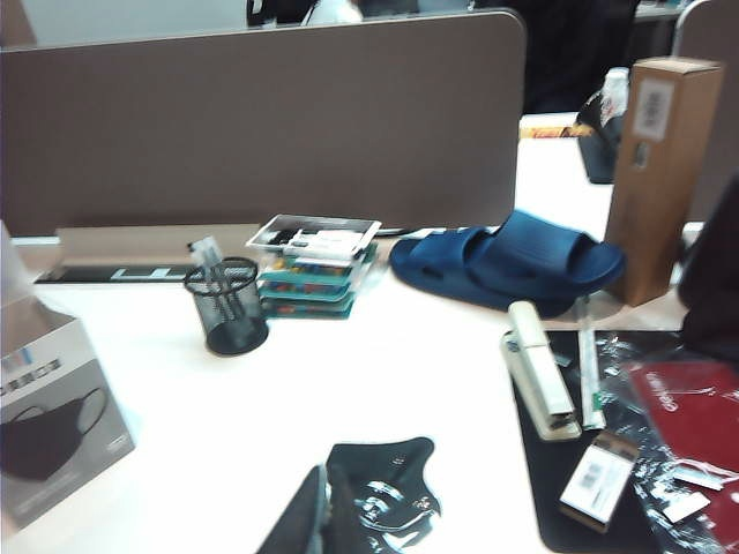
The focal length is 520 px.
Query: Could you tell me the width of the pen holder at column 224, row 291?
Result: roughly 7.3 centimetres
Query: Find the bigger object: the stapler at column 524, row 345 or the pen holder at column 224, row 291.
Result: the stapler
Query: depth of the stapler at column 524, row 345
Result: roughly 55.5 centimetres
